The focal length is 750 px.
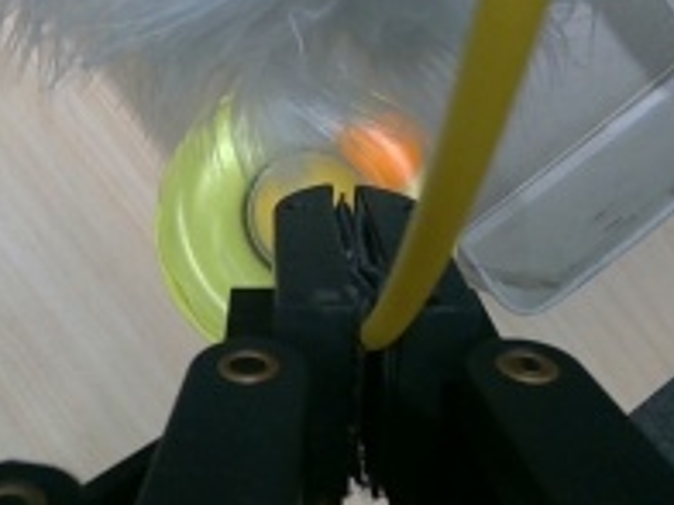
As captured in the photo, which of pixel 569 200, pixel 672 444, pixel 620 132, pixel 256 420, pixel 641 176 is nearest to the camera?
pixel 256 420

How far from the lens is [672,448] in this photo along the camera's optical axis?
1.211 m

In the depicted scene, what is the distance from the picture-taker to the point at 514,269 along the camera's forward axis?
1.292ft

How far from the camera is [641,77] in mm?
527

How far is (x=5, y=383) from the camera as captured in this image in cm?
48.4

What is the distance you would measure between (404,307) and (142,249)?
0.435m

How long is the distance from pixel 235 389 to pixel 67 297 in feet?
1.478

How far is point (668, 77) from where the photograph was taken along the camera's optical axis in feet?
1.732

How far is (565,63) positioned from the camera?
521 millimetres

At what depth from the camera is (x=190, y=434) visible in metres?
0.065

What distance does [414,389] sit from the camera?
82mm

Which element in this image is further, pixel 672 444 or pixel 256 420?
pixel 672 444

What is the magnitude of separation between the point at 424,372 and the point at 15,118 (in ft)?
1.545

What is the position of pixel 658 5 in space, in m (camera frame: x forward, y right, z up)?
(0.526, 0.222, 0.173)

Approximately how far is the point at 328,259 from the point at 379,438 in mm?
23

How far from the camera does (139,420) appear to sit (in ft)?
1.622

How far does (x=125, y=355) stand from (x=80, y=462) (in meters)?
0.076

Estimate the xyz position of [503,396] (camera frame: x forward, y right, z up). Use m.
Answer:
(0.071, 0.015, -0.013)

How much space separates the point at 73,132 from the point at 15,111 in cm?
4.2

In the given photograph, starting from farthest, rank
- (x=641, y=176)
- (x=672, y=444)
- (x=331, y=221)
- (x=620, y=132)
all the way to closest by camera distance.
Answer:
(x=672, y=444) > (x=620, y=132) > (x=641, y=176) > (x=331, y=221)

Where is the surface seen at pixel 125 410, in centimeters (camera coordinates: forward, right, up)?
(49.3, -14.1, -10.5)

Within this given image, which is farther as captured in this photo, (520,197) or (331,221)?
(520,197)

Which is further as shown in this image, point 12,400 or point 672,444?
point 672,444
